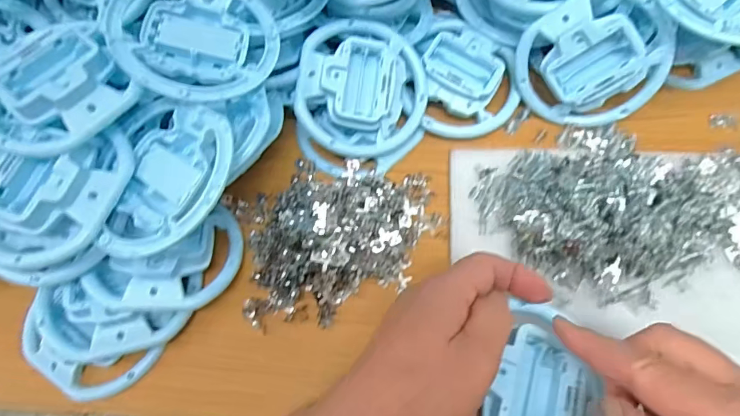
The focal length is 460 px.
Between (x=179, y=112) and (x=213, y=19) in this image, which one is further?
(x=213, y=19)

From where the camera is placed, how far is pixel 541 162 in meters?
0.341

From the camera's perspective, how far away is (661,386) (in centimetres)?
19.7

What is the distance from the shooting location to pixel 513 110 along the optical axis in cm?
37.0

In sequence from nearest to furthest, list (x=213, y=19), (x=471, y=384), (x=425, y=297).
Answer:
(x=471, y=384) < (x=425, y=297) < (x=213, y=19)

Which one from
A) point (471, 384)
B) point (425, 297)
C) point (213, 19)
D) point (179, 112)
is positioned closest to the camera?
point (471, 384)

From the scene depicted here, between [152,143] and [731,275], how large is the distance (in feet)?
1.287

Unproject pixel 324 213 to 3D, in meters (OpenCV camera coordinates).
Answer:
(-0.032, 0.004, 0.316)

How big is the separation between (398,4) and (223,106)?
16.0 cm

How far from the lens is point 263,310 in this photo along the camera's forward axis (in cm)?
32.1

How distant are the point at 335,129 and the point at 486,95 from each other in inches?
4.75

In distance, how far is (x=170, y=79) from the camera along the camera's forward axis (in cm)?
28.3

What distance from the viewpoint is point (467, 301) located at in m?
0.249

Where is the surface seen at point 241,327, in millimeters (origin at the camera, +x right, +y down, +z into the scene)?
(-88, 81, 317)

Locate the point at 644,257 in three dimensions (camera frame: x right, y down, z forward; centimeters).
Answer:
(17.9, 3.2, 30.7)

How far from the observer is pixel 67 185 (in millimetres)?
266

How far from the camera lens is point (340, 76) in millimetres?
328

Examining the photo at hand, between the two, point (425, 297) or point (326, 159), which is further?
point (326, 159)

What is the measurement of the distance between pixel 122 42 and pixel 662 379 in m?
0.334

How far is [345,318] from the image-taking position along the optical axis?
1.055 ft

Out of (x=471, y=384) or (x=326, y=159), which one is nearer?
(x=471, y=384)

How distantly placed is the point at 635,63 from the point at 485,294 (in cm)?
20.1

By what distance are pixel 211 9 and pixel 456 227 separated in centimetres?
23.4
